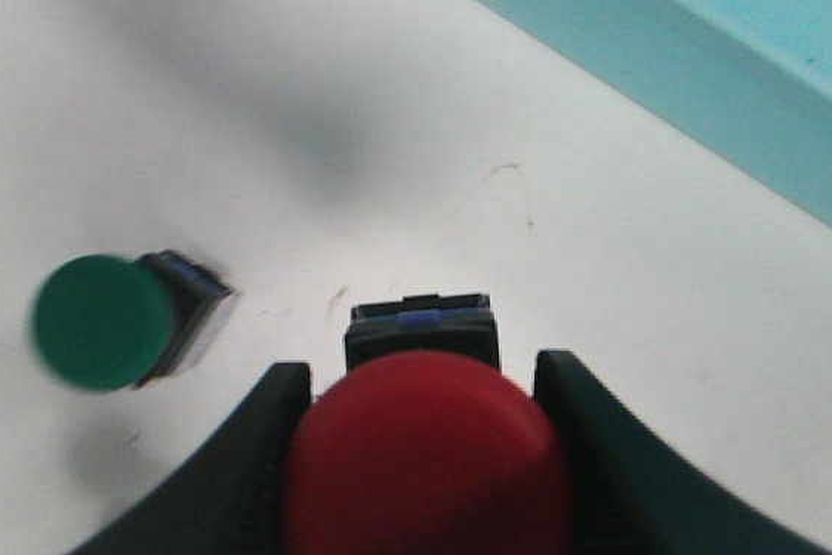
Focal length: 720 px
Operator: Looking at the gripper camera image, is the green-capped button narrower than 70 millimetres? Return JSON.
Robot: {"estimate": true}
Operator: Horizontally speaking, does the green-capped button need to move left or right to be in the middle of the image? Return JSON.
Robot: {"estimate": "right"}
